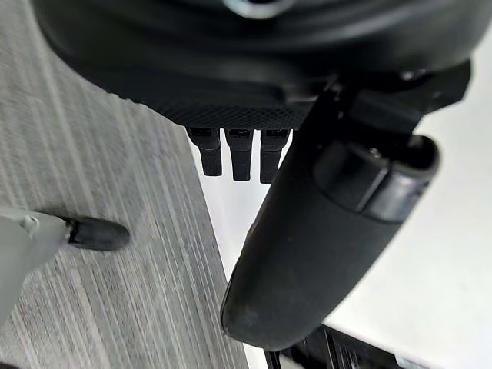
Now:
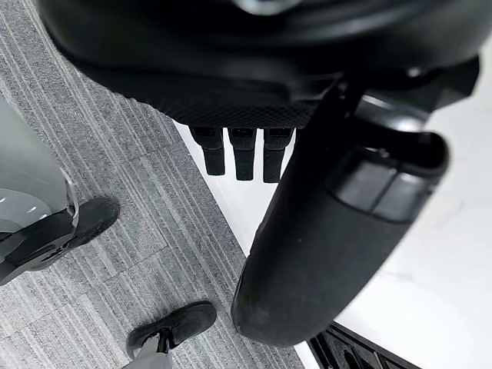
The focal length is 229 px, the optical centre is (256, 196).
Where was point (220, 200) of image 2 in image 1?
[214, 208]
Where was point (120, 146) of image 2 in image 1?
[139, 143]
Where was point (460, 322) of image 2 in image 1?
[385, 297]
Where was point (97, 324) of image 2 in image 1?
[77, 301]
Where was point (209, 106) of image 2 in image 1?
on the gripper
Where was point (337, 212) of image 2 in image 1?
on the gripper
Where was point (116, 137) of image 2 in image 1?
[136, 134]
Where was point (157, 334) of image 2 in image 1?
hidden
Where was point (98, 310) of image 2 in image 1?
[82, 287]
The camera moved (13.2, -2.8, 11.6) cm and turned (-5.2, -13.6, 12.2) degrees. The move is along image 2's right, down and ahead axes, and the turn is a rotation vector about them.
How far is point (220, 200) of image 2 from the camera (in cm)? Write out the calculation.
In image 1: (214, 208)
Lens distortion: small
With the camera's turn undone = (214, 208) rotated by (5.2, 13.6, -12.2) degrees = (270, 190)
Disparity in x = 270 − 220 = 50 px
Pixels from centre = 270 − 256 = 14 px
Depth = (focal length × move right − pixels from centre × move ahead) ÷ disparity = (229 × 13.2 − 14 × 11.6) ÷ 50 = (3022.8 − 162.4) ÷ 50 = 2860.4 ÷ 50 = 57.2 cm
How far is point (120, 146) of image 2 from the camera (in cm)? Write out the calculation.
In image 1: (139, 143)
Lens distortion: small
With the camera's turn undone = (139, 143) rotated by (5.2, 13.6, -12.2) degrees = (190, 145)
Disparity in x = 190 − 120 = 70 px
Pixels from centre = 190 − 256 = -66 px
Depth = (focal length × move right − pixels from centre × move ahead) ÷ disparity = (229 × 13.2 − (-66) × 11.6) ÷ 70 = (3022.8 − (-765.6)) ÷ 70 = 3788.4 ÷ 70 = 54.1 cm
